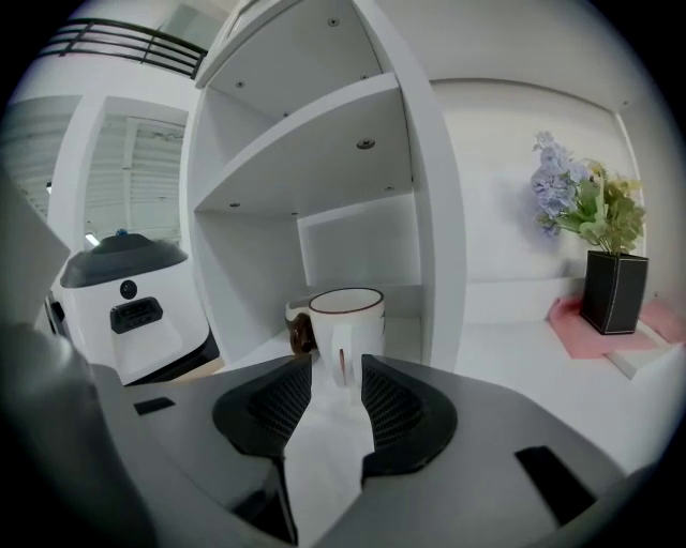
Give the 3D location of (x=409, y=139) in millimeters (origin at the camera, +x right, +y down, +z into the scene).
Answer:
(51, -101, 96)

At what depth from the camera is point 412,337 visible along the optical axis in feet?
0.75

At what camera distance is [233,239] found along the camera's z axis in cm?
22.1

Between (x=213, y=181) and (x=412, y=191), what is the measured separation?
28.4cm

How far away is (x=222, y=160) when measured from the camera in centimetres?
19.1

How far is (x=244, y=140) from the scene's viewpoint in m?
0.22

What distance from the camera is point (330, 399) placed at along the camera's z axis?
144 mm

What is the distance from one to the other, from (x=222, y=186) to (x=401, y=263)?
298 mm

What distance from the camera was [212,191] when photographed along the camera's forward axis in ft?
0.44

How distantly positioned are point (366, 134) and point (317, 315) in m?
0.15

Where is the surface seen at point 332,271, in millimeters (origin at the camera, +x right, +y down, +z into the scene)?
(-22, -7, 368)

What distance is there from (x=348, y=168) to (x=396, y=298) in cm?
23.9

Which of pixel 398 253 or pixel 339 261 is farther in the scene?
pixel 339 261

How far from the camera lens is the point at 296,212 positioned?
0.989 feet

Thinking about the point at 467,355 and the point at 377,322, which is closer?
the point at 377,322

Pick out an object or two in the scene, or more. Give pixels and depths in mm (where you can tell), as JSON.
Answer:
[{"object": "brown bowl-like cup", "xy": [300, 328], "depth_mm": 205}, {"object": "white cup", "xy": [346, 311]}]

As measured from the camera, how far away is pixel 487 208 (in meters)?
0.22

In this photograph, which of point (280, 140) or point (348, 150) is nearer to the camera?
point (280, 140)
